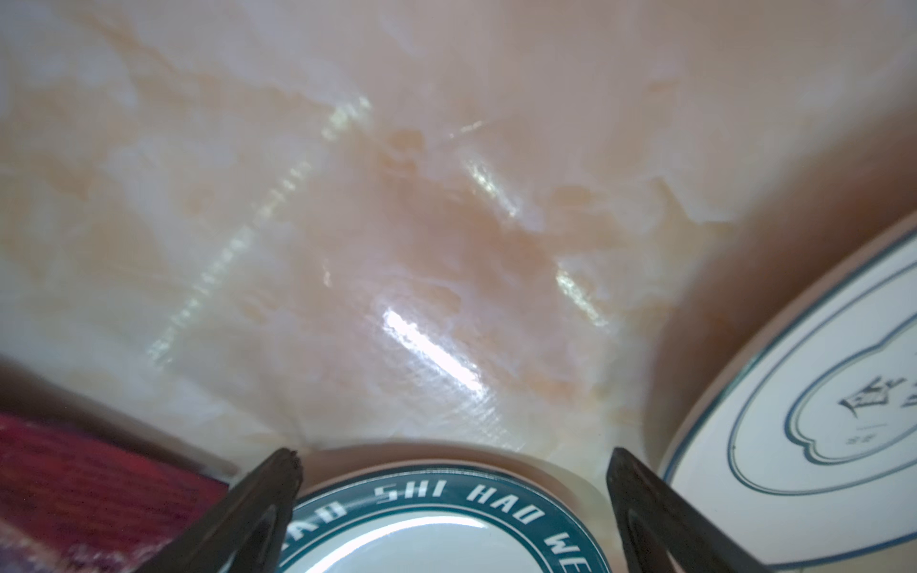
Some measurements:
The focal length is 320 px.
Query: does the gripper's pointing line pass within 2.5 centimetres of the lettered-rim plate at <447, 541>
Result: no
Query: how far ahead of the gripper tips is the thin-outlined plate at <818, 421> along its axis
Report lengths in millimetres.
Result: 19
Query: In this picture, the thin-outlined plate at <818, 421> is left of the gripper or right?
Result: right
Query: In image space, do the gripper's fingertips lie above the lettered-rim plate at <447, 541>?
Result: yes
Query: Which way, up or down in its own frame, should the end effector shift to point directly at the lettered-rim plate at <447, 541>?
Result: down
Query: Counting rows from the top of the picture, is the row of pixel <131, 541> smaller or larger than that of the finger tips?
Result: larger
